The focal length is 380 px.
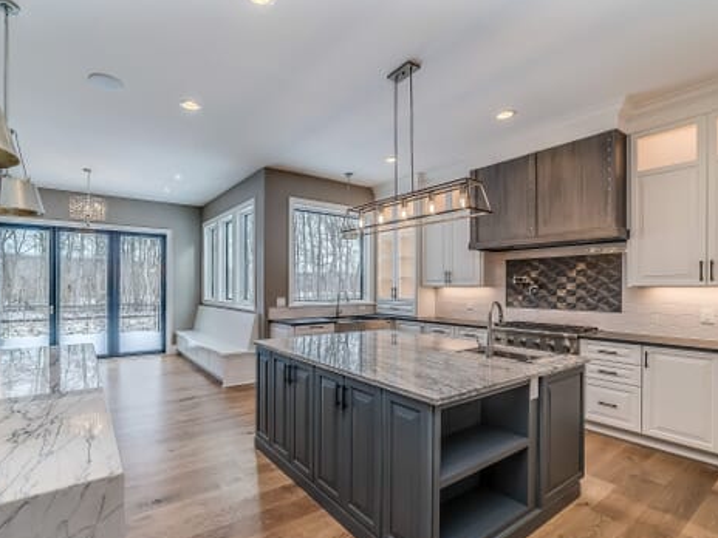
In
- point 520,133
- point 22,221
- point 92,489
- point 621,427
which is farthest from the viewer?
point 22,221

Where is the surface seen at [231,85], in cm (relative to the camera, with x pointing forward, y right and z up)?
(295, -103, 145)

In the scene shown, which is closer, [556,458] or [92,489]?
[92,489]

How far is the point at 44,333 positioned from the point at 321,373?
6.21 meters

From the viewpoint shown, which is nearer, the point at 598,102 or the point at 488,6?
the point at 488,6

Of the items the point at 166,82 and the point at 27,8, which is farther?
the point at 166,82

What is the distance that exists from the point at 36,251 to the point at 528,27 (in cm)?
734

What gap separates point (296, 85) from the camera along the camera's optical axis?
3001mm

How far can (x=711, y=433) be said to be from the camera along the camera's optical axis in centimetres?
310

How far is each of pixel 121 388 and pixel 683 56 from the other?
6.39 m

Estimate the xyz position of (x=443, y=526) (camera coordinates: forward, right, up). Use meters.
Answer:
(1.96, 0.42, -1.32)

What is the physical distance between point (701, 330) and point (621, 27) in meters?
2.61

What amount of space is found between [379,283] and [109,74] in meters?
4.43

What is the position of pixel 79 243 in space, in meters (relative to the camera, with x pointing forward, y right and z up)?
(6.17, -4.92, 0.44)

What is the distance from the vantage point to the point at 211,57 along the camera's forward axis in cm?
257

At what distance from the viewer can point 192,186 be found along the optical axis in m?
5.90

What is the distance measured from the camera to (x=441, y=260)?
5.26 metres

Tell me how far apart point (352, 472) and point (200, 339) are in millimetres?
4686

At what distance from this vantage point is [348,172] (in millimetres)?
5389

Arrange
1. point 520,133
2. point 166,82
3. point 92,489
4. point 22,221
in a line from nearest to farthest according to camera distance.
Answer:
1. point 92,489
2. point 166,82
3. point 520,133
4. point 22,221

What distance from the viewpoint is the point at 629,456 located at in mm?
3228

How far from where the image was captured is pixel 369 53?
2.63m

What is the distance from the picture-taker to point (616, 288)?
398 cm
